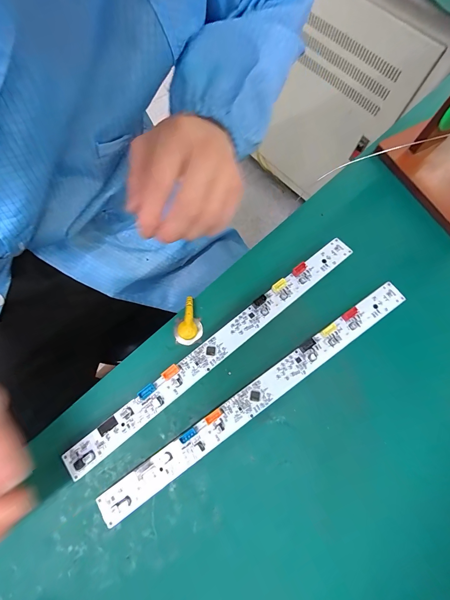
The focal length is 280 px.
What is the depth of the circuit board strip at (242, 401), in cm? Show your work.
Endpoints: (101, 516), (395, 287)
True span ≈ 30.1 cm
Apparent span = √((395 − 101)² + (516 − 287)²) = 373 px
Distance = focal length × true span ÷ apparent span = 280 × 30.1 ÷ 373 = 22.6 cm
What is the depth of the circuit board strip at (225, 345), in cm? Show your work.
Endpoints: (66, 470), (343, 241)
True span ≈ 29.7 cm
Apparent span = √((343 − 66)² + (470 − 241)²) = 359 px
Distance = focal length × true span ÷ apparent span = 280 × 29.7 ÷ 359 = 23.2 cm
